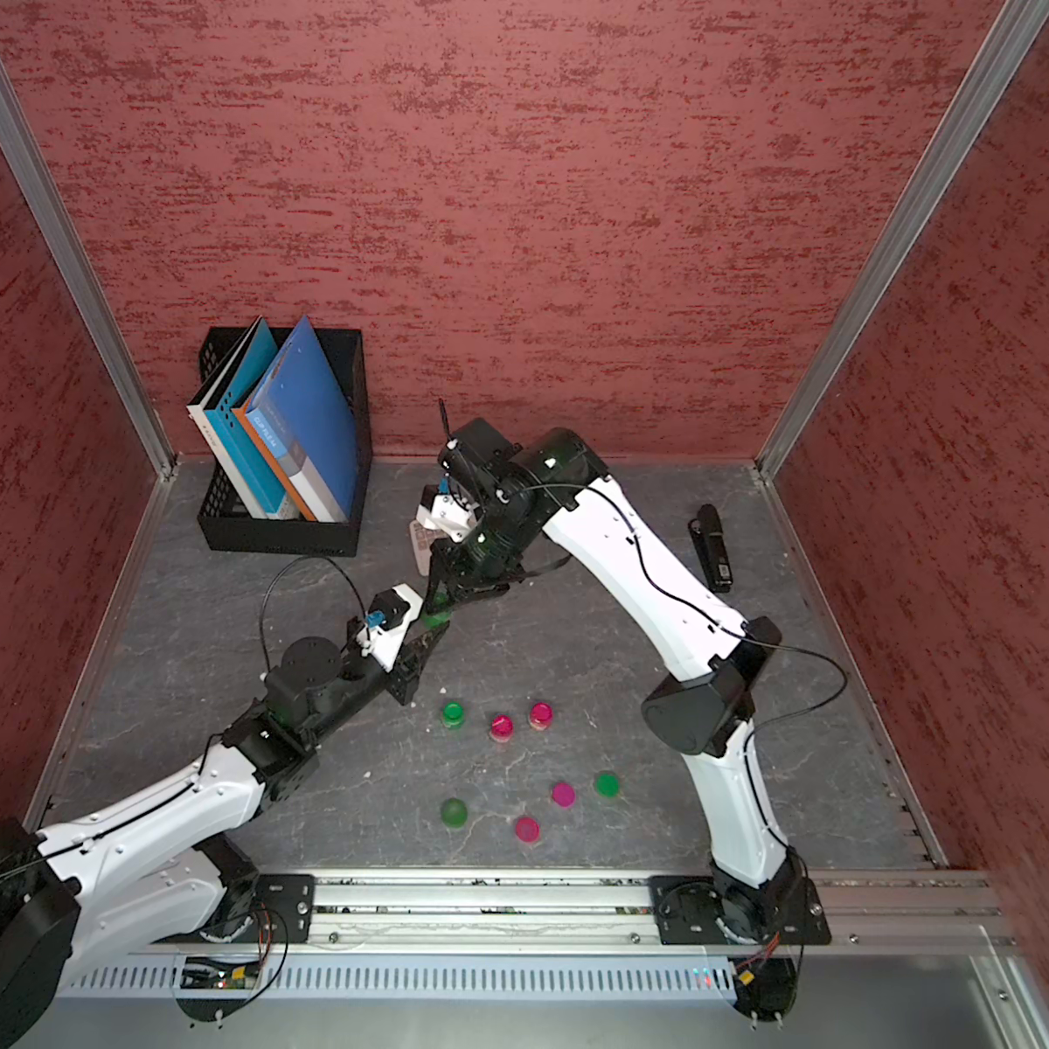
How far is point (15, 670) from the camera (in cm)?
84.1
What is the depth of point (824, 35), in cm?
73.7
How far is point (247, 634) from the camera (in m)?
0.999
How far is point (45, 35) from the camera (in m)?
0.740
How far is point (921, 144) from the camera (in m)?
0.831
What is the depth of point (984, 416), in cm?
78.0
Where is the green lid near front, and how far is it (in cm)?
(455, 812), 82.6 cm
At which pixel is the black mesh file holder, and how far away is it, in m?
(227, 523), 1.097 m
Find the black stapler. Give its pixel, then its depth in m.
(706, 529), 1.101 m
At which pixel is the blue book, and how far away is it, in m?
(300, 406), 0.924 m
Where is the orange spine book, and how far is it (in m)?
(305, 512), 1.020 m
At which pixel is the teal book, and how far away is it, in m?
(225, 421), 0.888 m
